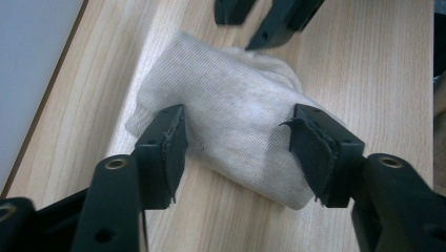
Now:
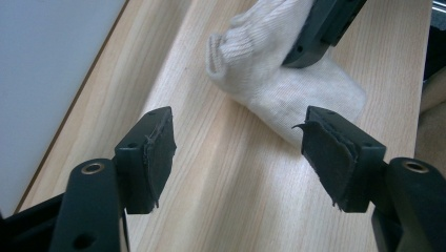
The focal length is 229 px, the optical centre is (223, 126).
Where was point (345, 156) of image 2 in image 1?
on the gripper
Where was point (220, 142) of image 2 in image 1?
[196, 207]
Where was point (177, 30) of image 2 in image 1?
[133, 70]
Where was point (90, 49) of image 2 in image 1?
[24, 110]
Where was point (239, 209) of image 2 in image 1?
out of view
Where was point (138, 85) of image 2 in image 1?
[91, 145]
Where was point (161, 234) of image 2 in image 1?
out of view
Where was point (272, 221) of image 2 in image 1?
out of view
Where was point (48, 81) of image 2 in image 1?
out of view
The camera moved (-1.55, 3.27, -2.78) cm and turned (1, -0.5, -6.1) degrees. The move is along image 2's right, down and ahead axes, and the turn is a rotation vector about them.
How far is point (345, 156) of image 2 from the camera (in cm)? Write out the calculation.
Same point in image 1: it moves with the camera, so can't triangulate
Depth by eye ≈ 6.4 cm
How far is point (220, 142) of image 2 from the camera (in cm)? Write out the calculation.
Same point in image 1: (196, 207)
Lens distortion: small
Without the rotation = (196, 207) rotated by (-1, 0.5, 6.1) degrees = (189, 208)
Parallax in y = 208 - 142 = 66 px
Pixels from centre = 208 - 126 = 82 px
Depth = (focal length * move down - pixels from centre * move ahead) / parallax = (229 * 3.27 - 82 * (-2.78)) / 66 = (748.83 - (-227.96)) / 66 = 976.79 / 66 = 14.8 cm
